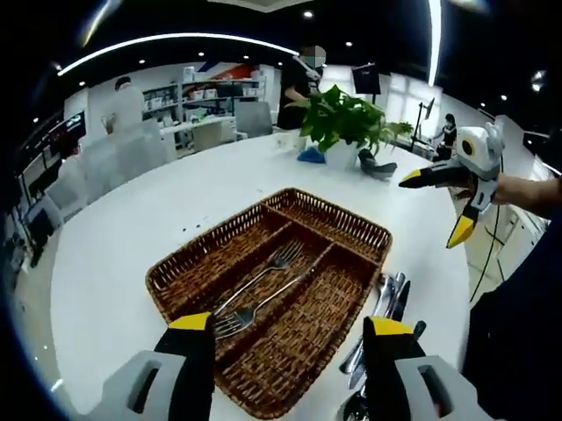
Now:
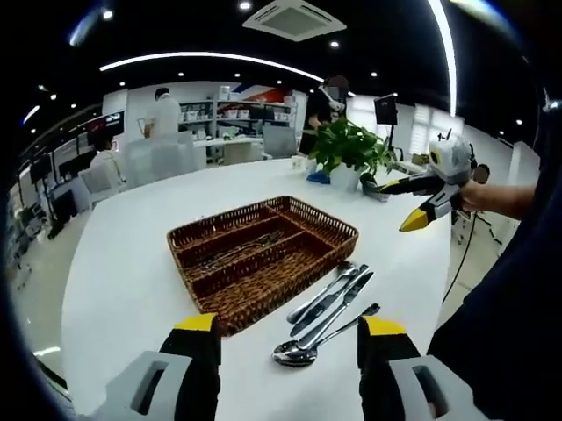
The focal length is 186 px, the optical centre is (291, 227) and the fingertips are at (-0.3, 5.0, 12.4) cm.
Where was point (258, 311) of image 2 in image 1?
[307, 375]
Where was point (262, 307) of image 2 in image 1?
[310, 368]
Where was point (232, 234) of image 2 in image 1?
[236, 262]
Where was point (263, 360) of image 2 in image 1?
out of view
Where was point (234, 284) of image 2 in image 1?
[261, 340]
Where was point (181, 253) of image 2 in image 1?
[169, 298]
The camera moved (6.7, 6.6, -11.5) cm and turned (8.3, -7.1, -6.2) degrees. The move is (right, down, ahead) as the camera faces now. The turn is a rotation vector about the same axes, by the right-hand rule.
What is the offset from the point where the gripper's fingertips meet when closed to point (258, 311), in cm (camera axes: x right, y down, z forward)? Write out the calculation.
Match in image 1: (307, 375)
Lens distortion: too large to triangulate
Depth by eye ~ 23.4 cm
Right of the camera ~ -4.5 cm
Down from the camera ~ 11.6 cm
From the fingertips = (right, down, depth) - fingertips = (-4.5, 11.6, 23.4) - (-0.3, 5.0, 12.4) = (-4.2, 6.6, 11.0) cm
Between the fingers? no
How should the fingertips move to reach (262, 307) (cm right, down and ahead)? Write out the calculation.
Match in image 1: (310, 368)
Lens distortion: too large to triangulate
Depth by eye ~ 23.5 cm
Right of the camera ~ -4.0 cm
Down from the camera ~ 11.0 cm
From the fingertips = (right, down, depth) - fingertips = (-4.0, 11.0, 23.5) - (-0.3, 5.0, 12.4) = (-3.7, 6.0, 11.1) cm
Between the fingers? no
